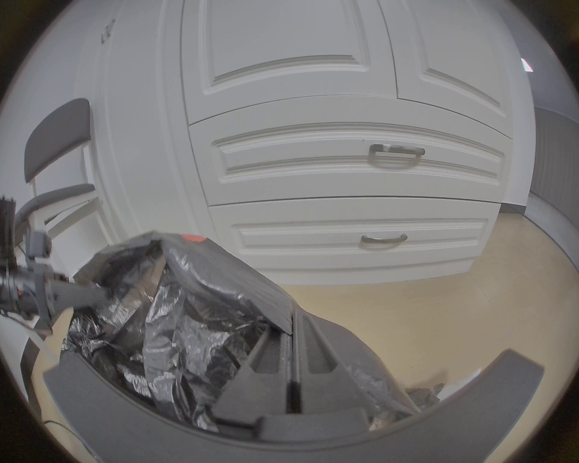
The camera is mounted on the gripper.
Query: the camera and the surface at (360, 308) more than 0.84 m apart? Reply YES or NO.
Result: NO
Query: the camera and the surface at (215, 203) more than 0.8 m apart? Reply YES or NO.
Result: NO
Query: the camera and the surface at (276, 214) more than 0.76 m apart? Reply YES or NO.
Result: NO
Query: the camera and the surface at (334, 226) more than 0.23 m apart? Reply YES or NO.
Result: YES
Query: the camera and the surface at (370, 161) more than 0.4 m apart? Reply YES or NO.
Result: NO
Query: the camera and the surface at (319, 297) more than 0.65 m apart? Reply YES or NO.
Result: NO
